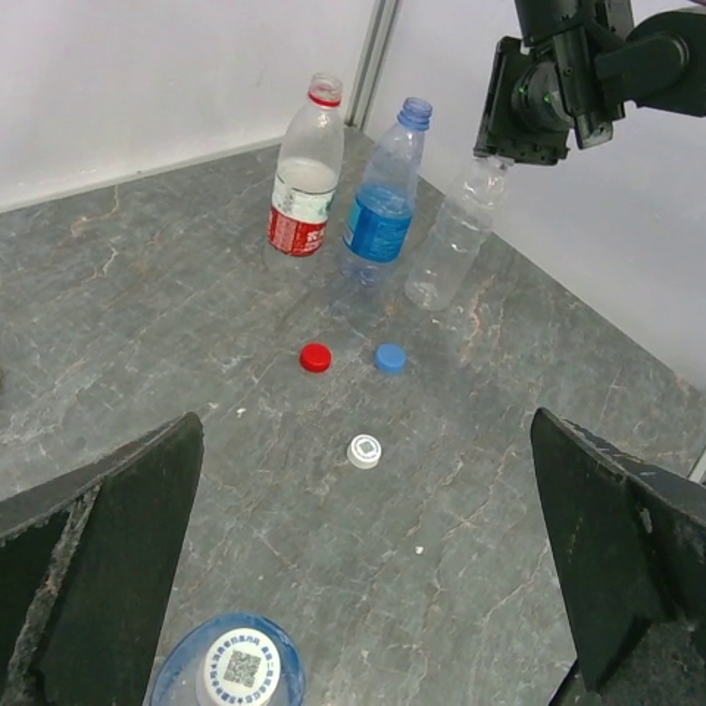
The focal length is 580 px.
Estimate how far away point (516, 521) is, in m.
0.542
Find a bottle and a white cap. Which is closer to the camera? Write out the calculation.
Bottle: at (386, 197), depth ≈ 61.0 cm
White cap: at (239, 672), depth ≈ 21.5 cm
Comparison: 21.5 < 61.0
Closer: white cap
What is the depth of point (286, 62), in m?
0.808
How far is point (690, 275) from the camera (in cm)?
75.2
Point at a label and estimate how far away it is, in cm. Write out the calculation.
Position in the image: (297, 212)
Opposite edges: (271, 211), (325, 225)
Apparent size = √((325 - 271)² + (225 - 211)²) = 56 px
Real size ≈ 5.8 cm
Distance = focal length · real size / apparent size = 580 · 5.8 / 56 = 60.1 cm
